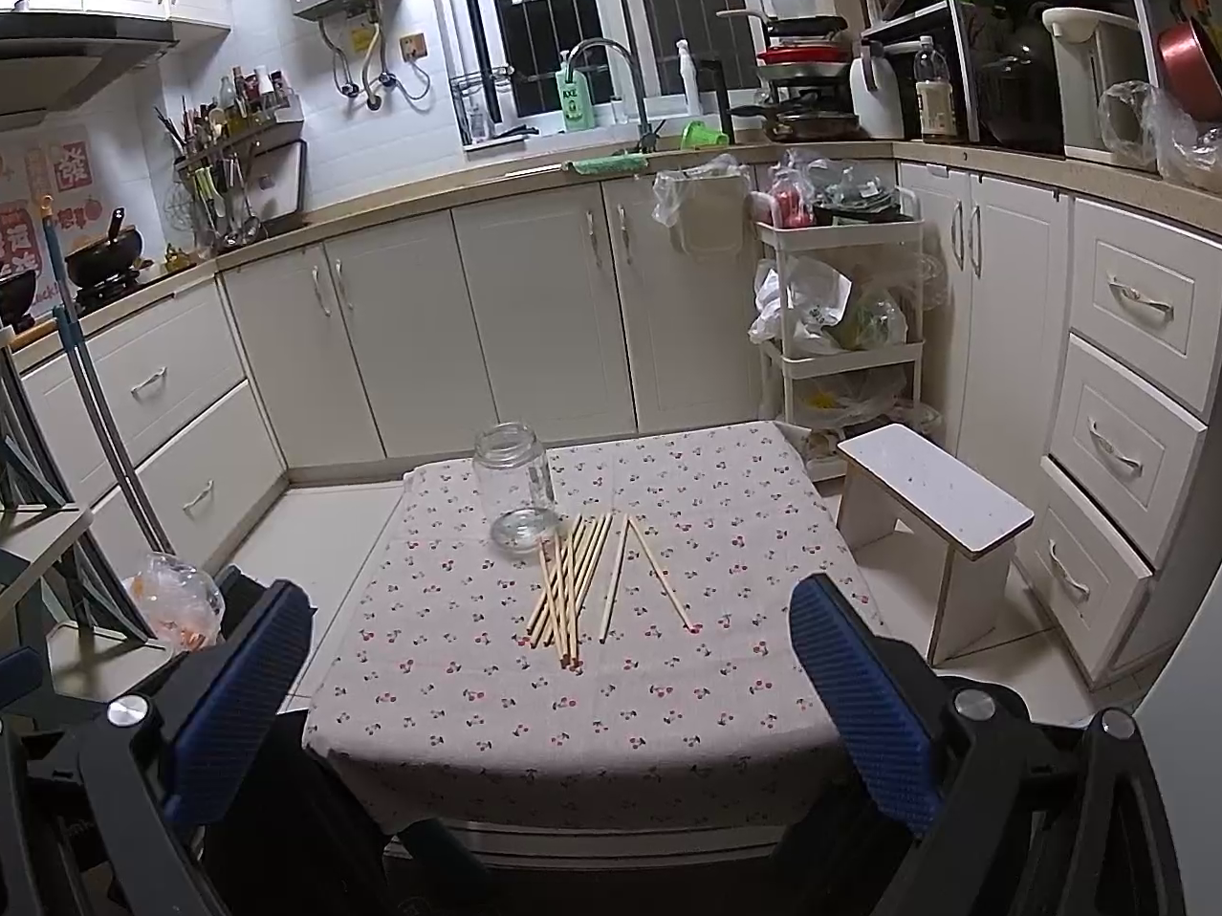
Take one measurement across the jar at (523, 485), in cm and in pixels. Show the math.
True span ≈ 7.8 cm
Endpoints: (482, 496), (551, 478)
Span in pixels = √((551 - 482)² + (496 - 478)²) = 71 px
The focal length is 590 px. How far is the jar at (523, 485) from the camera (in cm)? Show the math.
Distance from the camera = focal length × true span / span in pixels = 590 × 7.8 / 71 = 64.8 cm
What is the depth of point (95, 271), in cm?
127.3
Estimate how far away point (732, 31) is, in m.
1.720
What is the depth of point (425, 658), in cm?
51.7
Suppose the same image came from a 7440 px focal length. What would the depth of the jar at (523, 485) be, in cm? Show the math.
Distance from the camera = focal length × true span / span in pixels = 7440 × 7.8 / 71 = 817.4 cm
